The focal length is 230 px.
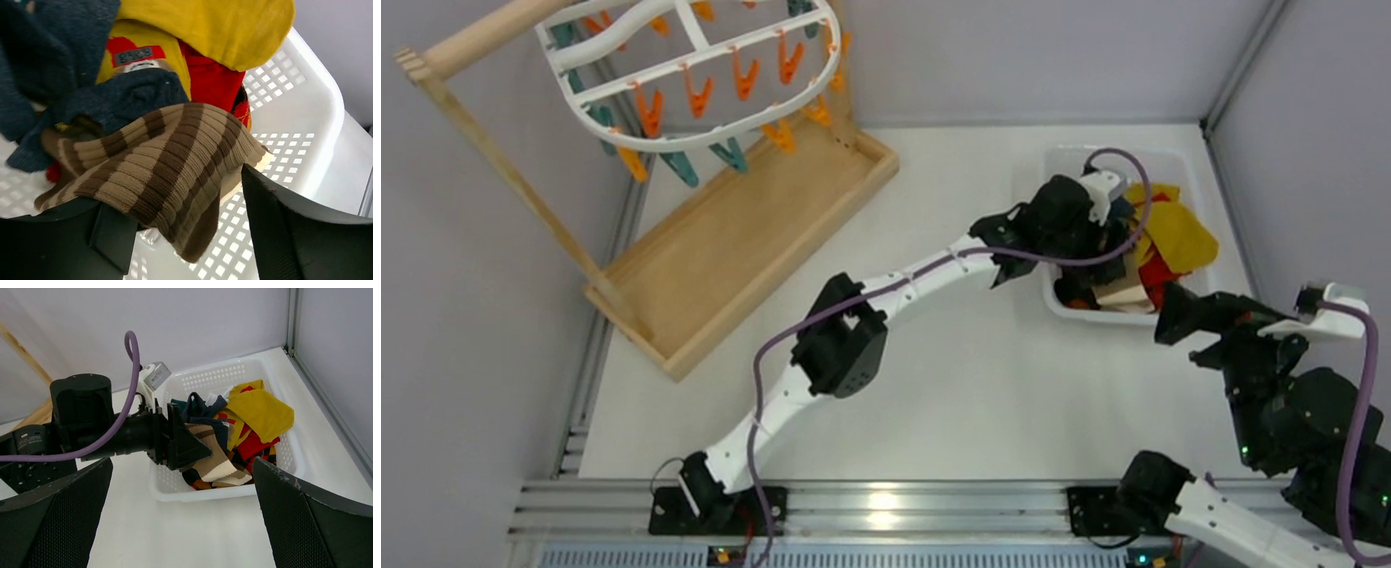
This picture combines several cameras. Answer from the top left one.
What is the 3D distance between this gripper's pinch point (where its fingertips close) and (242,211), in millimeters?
86

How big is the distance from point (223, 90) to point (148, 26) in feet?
0.282

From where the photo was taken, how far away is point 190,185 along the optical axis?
109 mm

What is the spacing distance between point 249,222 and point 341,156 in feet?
1.026

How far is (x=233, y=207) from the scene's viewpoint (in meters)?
0.215

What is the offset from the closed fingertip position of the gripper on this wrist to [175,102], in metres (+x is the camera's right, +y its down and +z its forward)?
(-0.011, -0.047, 0.014)

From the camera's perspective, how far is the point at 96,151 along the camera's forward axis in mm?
129

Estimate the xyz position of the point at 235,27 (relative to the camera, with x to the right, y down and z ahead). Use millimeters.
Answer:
(41, -101, 204)

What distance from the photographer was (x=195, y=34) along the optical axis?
197 millimetres

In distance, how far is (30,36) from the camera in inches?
4.62

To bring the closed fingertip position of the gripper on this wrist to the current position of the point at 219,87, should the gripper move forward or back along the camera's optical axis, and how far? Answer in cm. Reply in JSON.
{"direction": "forward", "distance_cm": 6.5}

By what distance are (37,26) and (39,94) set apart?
1.70 inches

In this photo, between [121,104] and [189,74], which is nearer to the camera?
[121,104]

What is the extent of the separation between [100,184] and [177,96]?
0.299ft

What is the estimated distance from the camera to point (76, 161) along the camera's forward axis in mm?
132

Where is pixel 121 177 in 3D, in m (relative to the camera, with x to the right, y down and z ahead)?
(-0.029, 0.016, 0.098)

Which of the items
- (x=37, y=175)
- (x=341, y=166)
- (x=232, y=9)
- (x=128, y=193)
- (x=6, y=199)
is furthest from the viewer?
(x=341, y=166)

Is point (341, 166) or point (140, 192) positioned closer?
point (140, 192)

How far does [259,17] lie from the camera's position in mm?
197

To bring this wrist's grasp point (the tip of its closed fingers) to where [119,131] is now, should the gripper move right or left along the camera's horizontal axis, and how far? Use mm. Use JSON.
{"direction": "left", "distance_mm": 40}

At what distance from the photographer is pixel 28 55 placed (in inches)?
4.99

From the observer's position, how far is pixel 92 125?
0.458ft

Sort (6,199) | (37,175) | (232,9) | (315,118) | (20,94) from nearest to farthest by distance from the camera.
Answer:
(20,94)
(6,199)
(37,175)
(232,9)
(315,118)

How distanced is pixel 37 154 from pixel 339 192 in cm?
39.0

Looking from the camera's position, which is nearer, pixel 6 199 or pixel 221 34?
pixel 6 199

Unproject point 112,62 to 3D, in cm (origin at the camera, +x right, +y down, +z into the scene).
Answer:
(-5.6, -5.7, 16.6)

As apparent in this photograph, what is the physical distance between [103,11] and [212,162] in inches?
4.78
